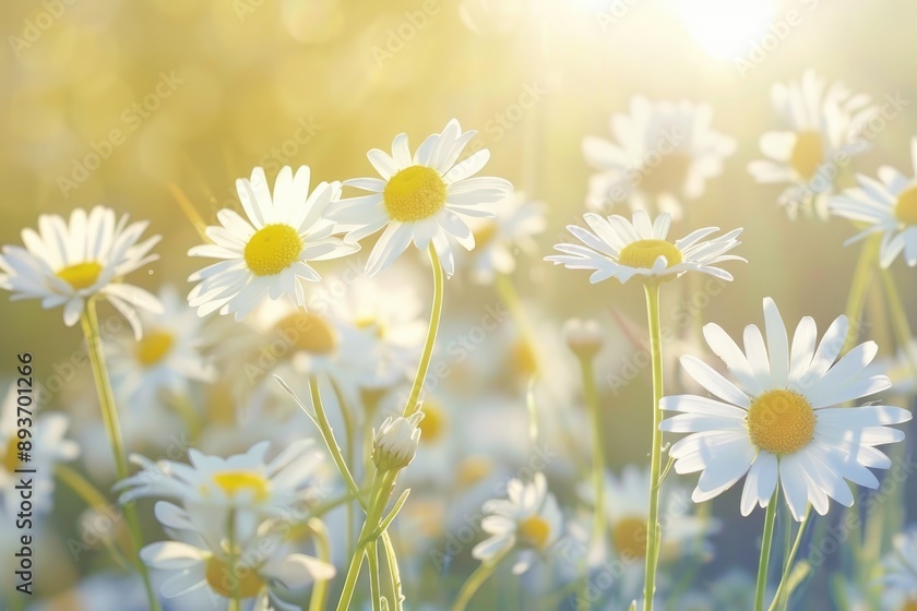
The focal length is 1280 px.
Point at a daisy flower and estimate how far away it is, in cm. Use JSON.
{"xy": [783, 418], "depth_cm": 24.3}
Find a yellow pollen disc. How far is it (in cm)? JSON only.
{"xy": [781, 421], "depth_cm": 24.3}
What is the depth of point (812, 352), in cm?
24.8
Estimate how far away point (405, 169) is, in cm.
25.9
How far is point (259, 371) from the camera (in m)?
0.361
